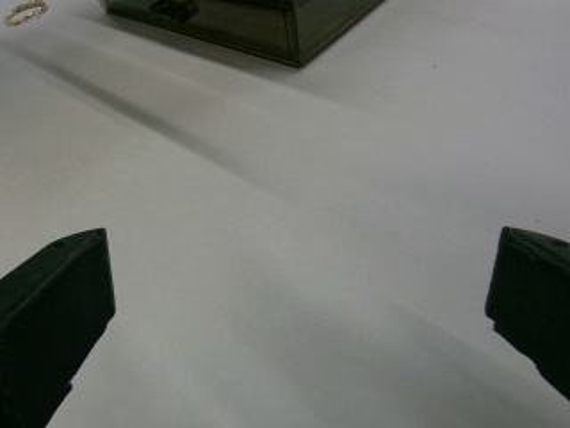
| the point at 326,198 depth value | 16.6cm |
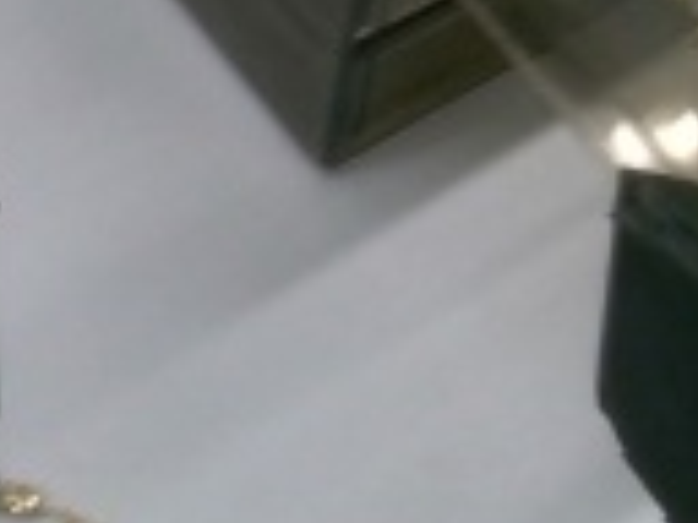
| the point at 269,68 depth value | 23.4cm |
